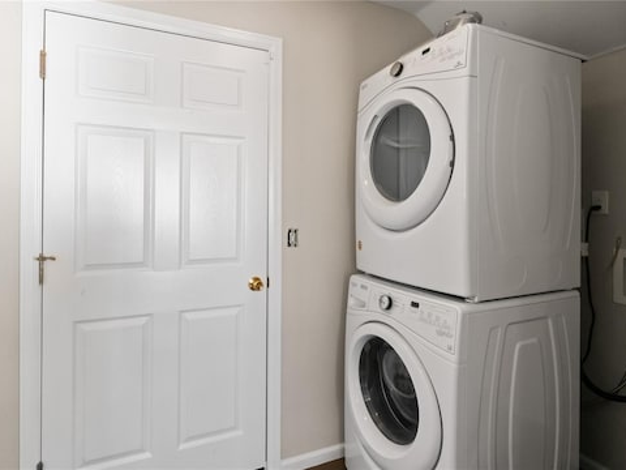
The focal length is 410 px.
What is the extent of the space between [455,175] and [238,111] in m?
0.94

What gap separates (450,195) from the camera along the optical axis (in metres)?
1.33

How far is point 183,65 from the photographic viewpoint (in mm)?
1641

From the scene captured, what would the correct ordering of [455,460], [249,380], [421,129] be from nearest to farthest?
[455,460] → [421,129] → [249,380]

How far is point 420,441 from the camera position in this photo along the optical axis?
1.36m

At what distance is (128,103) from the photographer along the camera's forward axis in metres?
1.55

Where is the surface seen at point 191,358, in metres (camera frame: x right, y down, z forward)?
(-0.51, 0.51, 1.69)

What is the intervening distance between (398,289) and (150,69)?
127 centimetres

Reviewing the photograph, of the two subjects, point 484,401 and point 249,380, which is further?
point 249,380

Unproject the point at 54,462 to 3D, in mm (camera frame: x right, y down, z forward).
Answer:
(-945, 829, 1471)

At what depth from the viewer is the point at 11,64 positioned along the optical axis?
138 cm

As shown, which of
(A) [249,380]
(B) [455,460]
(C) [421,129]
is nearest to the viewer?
(B) [455,460]

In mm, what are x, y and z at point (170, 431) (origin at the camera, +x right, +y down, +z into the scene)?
(-581, 797, 1654)

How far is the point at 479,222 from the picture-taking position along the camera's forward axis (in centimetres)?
131

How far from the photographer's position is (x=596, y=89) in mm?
1984

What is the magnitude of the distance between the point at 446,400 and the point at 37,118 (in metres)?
1.66

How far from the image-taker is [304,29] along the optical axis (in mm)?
1882

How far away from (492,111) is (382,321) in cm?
83

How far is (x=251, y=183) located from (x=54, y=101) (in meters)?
0.78

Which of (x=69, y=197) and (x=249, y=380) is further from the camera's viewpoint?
(x=249, y=380)

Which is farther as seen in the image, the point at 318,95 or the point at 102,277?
the point at 318,95

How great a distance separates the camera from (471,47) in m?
1.29

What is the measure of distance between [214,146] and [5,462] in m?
1.37
